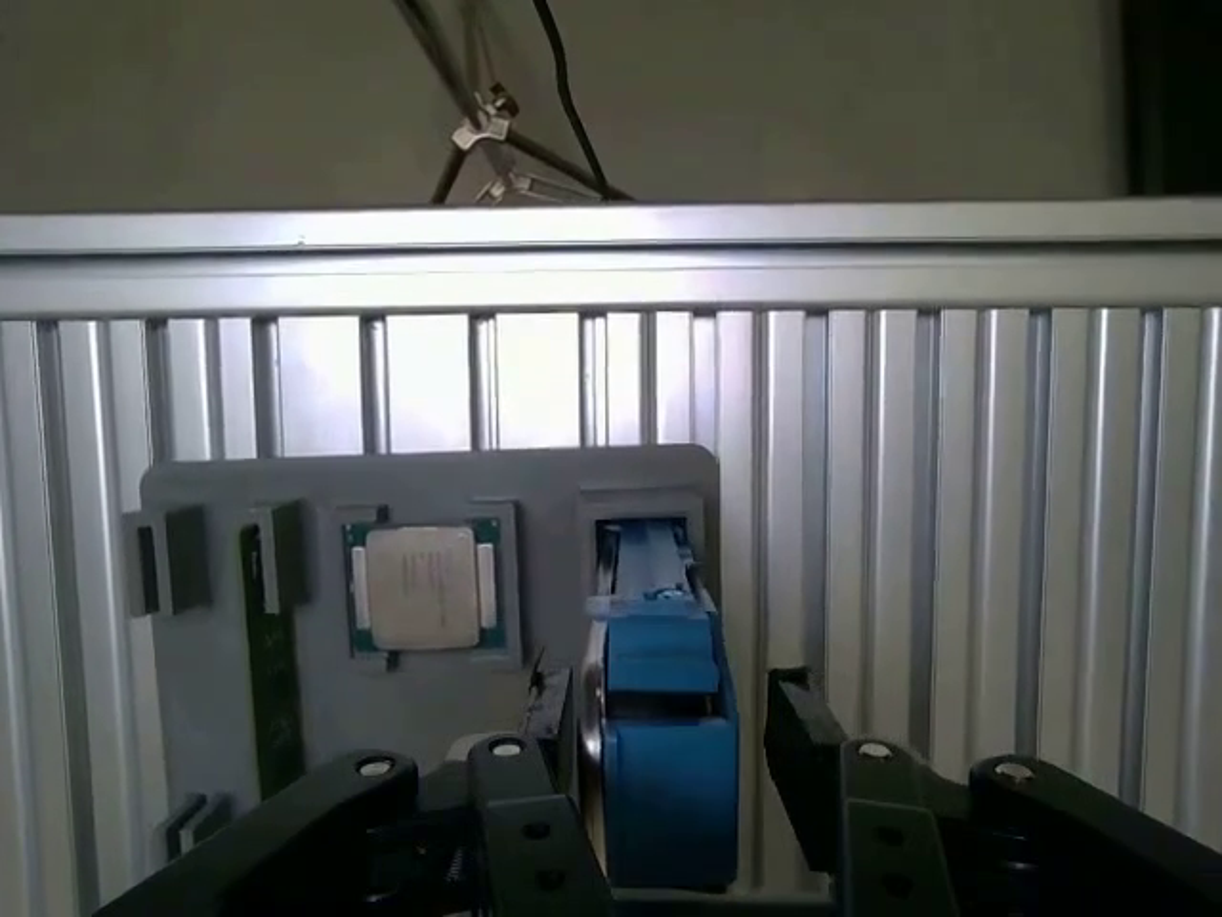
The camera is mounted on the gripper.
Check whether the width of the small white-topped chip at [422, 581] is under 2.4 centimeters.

No

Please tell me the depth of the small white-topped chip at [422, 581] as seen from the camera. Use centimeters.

25.1

